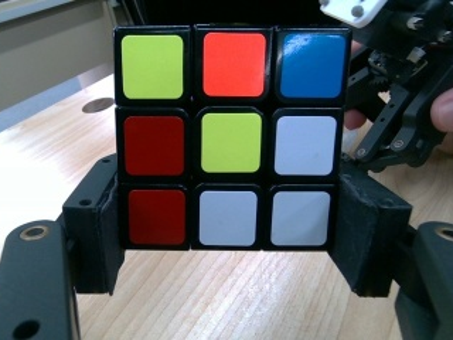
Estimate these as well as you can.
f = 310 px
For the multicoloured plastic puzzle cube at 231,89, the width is 5.9 centimeters.
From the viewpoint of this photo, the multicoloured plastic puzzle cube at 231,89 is 7.9 centimeters away.
